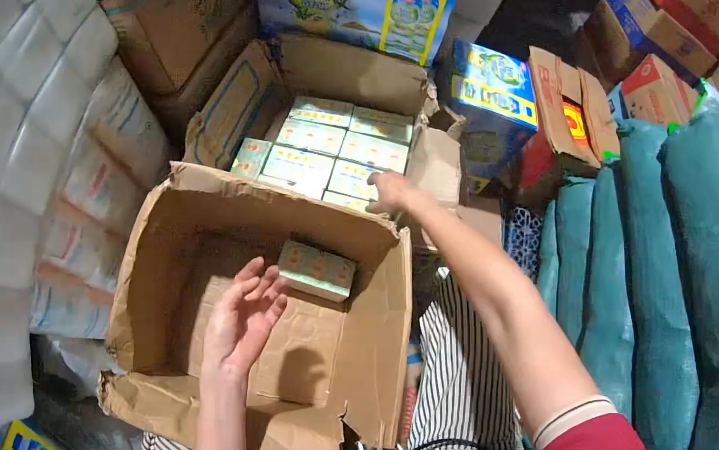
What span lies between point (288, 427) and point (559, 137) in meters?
0.909

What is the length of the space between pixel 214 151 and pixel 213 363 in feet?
1.441

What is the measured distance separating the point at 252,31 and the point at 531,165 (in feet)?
2.836

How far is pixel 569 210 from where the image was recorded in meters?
0.803

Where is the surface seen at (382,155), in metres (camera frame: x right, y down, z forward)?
(0.047, -0.146, 0.689)

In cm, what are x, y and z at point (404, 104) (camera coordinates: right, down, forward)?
(9.7, -26.5, 69.4)

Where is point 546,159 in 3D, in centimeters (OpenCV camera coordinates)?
(58.6, -21.2, 91.7)

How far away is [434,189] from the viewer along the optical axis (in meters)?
0.557

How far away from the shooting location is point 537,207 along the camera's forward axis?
101.0cm

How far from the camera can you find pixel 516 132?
0.680 metres

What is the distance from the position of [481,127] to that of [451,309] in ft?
1.517

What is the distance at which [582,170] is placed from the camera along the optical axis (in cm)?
76.1

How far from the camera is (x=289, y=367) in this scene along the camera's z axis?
58.6cm

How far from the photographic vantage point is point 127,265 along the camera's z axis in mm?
371

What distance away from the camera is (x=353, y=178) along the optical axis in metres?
0.660

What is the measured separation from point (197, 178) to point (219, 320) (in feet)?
0.650

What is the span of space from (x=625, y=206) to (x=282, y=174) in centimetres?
75.5

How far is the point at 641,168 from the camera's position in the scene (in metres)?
0.513
